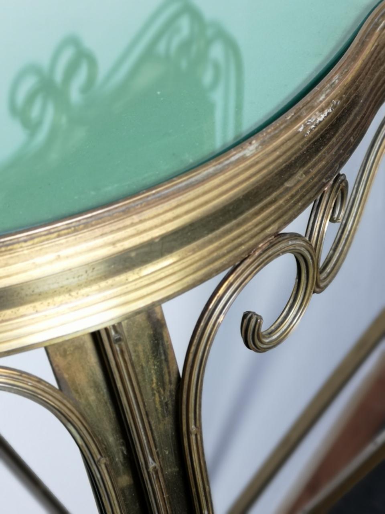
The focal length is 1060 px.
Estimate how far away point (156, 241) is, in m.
0.489
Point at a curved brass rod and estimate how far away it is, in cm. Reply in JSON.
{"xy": [321, 222], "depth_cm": 58.1}
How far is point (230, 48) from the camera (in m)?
0.574
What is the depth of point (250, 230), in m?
0.522
